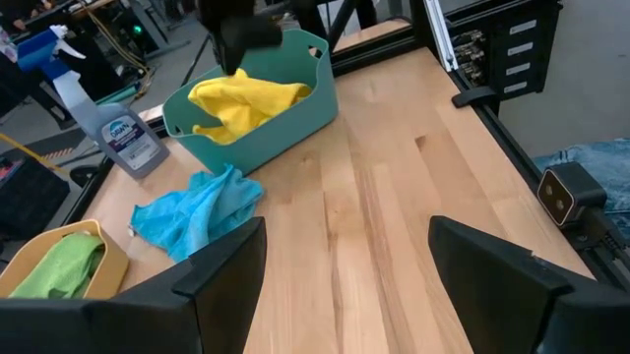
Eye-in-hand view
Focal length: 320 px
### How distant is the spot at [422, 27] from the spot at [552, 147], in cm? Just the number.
112.1

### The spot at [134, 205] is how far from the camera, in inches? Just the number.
23.7

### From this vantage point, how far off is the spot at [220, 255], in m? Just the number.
0.076

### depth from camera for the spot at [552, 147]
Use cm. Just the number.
136.0

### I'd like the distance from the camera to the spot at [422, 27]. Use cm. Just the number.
60.2

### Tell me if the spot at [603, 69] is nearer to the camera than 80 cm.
No

